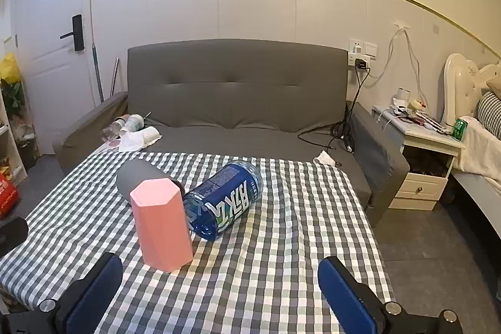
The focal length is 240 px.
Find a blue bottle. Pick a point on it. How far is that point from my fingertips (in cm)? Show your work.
Where the fingertips would meet: pixel (223, 253), depth ≈ 12.9 cm
Blue bottle: pixel (228, 193), depth ≈ 28.8 cm
Forward = object depth − fingertip depth = 28.8 − 12.9 = 15.9 cm
Right of the fingertips ≈ 0.8 cm
Down from the fingertips ≈ -2.9 cm
Distance = √(forward² + right² + down²) = √(15.9² + 0.8² + (-2.9)²) = 16.2 cm
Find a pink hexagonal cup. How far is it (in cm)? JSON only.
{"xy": [158, 207], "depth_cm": 22.0}
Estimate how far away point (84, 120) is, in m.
0.956
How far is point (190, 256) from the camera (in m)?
0.274
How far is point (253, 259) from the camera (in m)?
0.279
